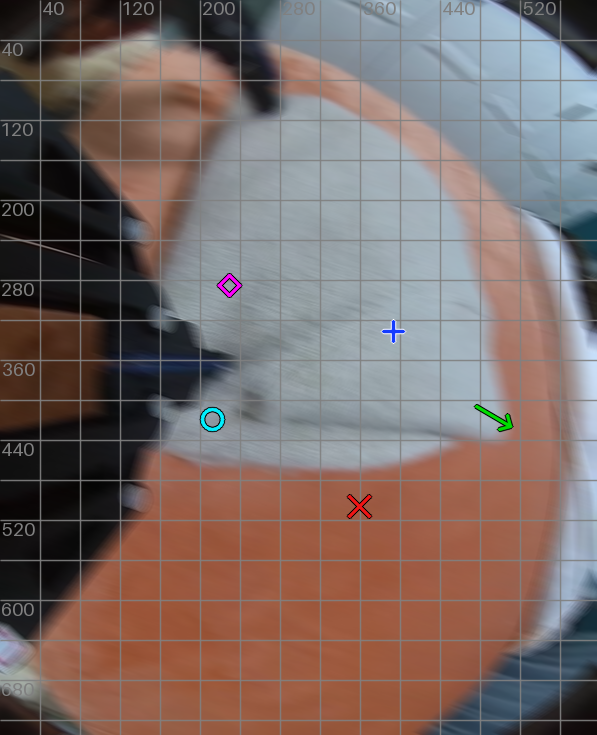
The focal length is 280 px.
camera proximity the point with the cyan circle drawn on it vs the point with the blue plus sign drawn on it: point with the cyan circle drawn on it
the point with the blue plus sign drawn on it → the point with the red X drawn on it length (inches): 4.8
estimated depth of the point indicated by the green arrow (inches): 12.5
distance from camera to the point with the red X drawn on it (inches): 7.0
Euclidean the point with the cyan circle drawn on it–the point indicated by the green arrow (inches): 16.4
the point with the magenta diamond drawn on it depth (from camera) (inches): 4.8
